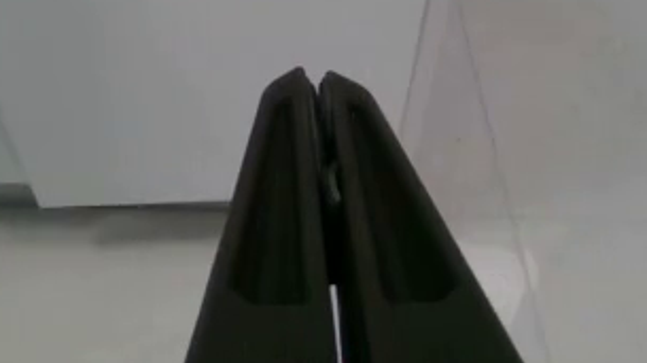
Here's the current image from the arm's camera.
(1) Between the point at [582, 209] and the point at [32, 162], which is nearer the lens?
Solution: The point at [32, 162] is closer.
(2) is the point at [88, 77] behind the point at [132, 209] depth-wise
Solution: no
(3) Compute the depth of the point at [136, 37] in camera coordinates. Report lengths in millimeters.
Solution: 560 mm, roughly.
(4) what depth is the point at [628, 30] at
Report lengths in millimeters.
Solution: The camera is 1071 mm from the point at [628, 30].
